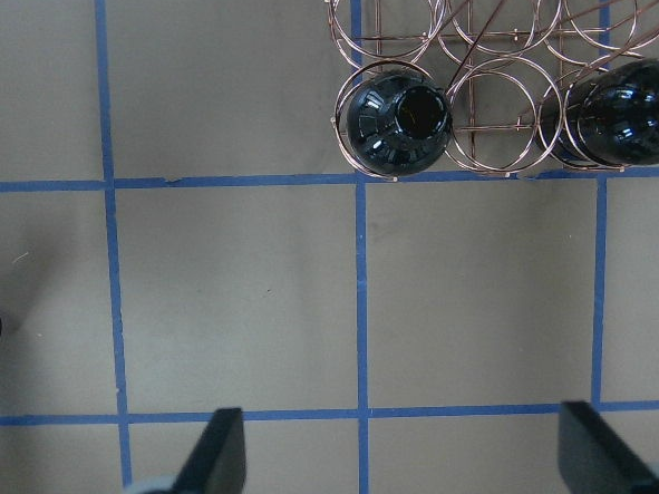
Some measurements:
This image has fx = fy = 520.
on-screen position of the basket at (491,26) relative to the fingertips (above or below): above
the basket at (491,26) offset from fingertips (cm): 11.3 to the right / 21.8 up / 35.3 forward
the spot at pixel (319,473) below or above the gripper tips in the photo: below
